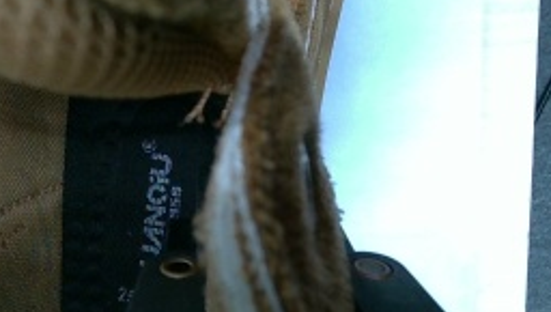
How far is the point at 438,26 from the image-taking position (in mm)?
258

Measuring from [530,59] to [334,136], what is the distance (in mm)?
107

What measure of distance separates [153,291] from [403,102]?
8.60 inches

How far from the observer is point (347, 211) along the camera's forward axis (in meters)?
0.276

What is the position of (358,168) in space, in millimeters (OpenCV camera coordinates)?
(45, 7, 272)

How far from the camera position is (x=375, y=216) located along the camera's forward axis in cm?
27.6

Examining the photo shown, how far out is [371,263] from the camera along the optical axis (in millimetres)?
82

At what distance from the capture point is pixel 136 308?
0.217 feet

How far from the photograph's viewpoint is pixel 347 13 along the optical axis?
25.7cm

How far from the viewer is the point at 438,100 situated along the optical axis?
26.4cm

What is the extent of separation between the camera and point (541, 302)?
990 mm

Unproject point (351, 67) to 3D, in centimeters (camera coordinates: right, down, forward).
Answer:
(4.0, -4.8, 26.2)

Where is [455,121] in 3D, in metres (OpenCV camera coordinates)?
(0.094, -0.018, 0.266)

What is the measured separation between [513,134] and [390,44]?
8.2cm

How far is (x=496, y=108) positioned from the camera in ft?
0.878

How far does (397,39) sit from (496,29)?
5.0 cm

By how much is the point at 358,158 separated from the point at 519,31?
10.4cm
